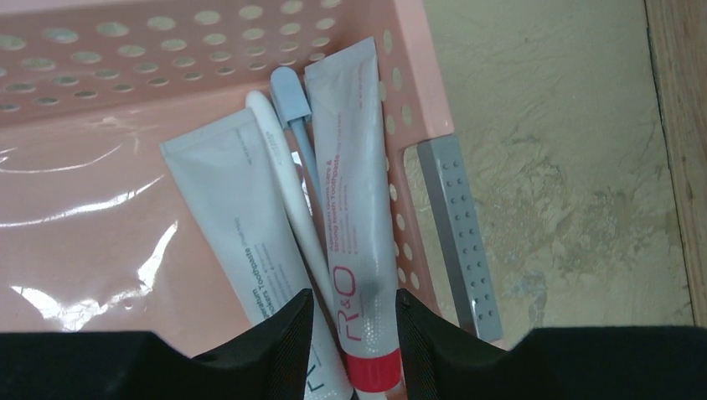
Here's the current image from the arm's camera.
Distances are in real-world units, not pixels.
Query: Please estimate how far point [616, 28] lies from point [444, 363].
Result: 28.9 centimeters
Query: Out of point [444, 363] and point [344, 35], which is closer in?
Result: point [444, 363]
Query: How much distance separates the camera from point [425, 260]?
Result: 15.8 centimeters
Query: Looking from the camera, how much further away is point [551, 108] than point [188, 227]?
Result: 5.1 centimeters
Query: What's the range from the camera to point [273, 77]?
Result: 17.6 centimeters
Query: What's the camera depth reading for point [616, 28]?
Result: 24.9 centimeters
Query: How far is point [551, 108] from point [188, 227]?
Result: 23.3 centimeters
